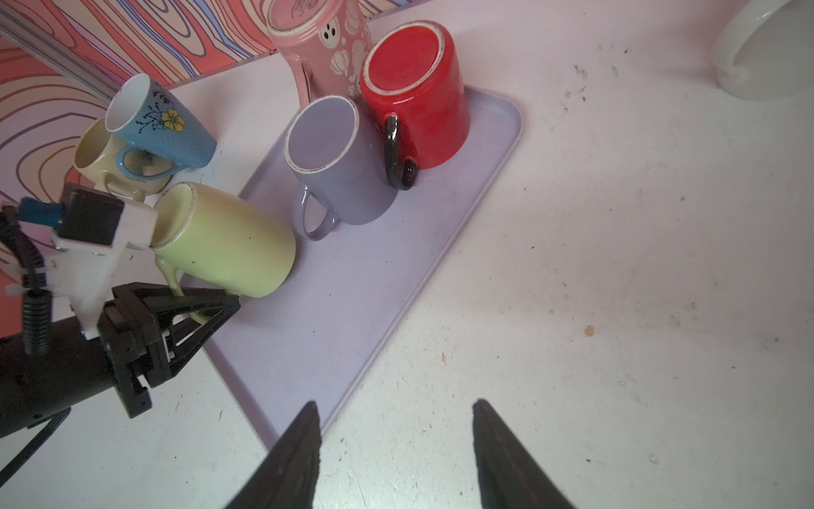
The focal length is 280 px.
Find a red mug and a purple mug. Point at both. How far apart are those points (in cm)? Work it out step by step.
Red mug: pixel (414, 97), depth ~ 21.9 cm
Purple mug: pixel (344, 163), depth ~ 22.8 cm
Difference in the image plane ~ 7.1 cm
Depth difference = 22.8 - 21.9 = 0.9 cm
Total distance = sqrt(difference in the image plane**2 + depth difference**2) = sqrt(7.1**2 + 0.9**2) = 7.2 cm
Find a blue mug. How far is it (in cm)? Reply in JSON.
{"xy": [167, 127], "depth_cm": 37.0}
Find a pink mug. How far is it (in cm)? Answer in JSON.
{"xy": [326, 39], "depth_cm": 24.6}
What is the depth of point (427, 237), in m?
0.272
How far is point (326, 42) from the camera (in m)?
0.248
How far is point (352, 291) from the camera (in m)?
0.284
